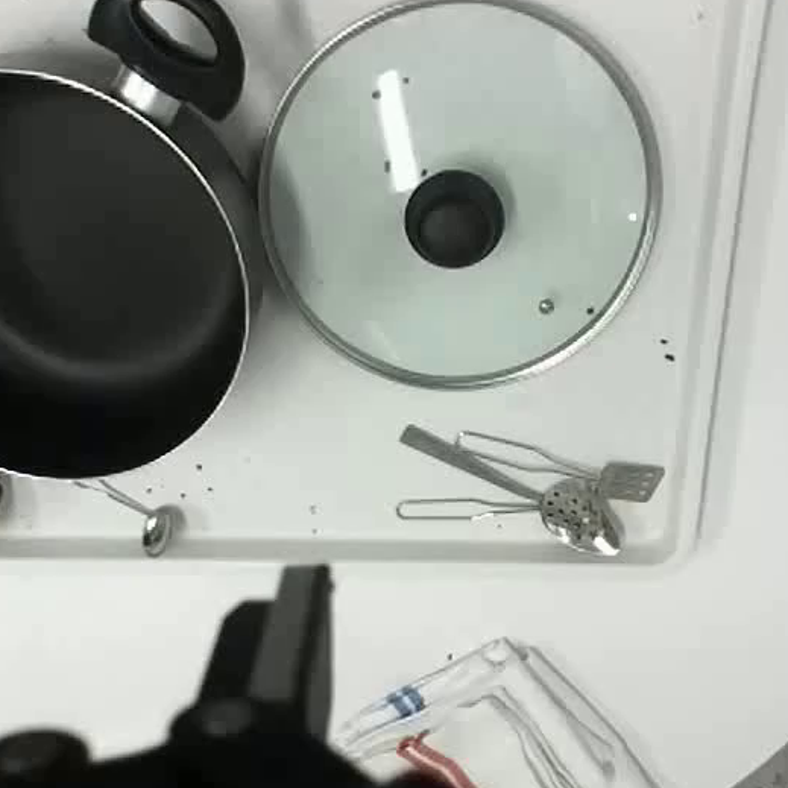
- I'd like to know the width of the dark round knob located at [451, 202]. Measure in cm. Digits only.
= 5.8
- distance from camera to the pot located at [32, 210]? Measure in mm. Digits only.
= 717
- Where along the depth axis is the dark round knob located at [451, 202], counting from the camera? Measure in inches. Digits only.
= 25.2
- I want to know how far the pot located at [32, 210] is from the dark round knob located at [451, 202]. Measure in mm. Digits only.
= 279
